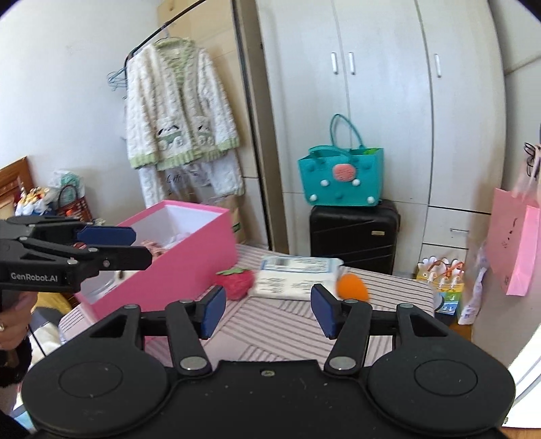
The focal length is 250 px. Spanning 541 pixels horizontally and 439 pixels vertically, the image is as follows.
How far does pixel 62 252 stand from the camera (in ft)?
0.396

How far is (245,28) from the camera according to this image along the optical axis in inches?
38.33

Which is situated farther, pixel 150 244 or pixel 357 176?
pixel 357 176

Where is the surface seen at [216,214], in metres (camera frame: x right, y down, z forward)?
(-0.091, -0.035, 0.449)

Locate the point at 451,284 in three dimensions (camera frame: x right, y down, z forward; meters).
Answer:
(0.779, 0.215, 0.845)

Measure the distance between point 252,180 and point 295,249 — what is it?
0.443 meters

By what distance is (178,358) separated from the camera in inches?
2.48

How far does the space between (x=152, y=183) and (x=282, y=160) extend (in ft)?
1.969

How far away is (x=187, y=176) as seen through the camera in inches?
63.52

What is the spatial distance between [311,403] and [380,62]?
1.040 meters

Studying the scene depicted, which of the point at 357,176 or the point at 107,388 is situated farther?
the point at 357,176

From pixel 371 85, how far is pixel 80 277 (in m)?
1.022

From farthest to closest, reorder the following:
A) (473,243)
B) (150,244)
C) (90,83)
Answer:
(90,83) > (473,243) > (150,244)

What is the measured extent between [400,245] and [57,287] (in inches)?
46.40

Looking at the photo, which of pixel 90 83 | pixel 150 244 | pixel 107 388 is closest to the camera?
pixel 107 388

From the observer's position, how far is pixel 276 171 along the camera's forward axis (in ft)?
4.117

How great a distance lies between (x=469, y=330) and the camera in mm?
818

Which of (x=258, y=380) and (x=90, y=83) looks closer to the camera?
(x=258, y=380)

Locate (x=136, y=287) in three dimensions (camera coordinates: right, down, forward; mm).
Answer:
(-167, 68, 288)

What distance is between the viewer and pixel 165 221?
0.535 m

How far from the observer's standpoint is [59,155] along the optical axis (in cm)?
102.0

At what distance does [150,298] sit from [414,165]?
982 millimetres

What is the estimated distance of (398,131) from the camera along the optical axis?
81.9 centimetres
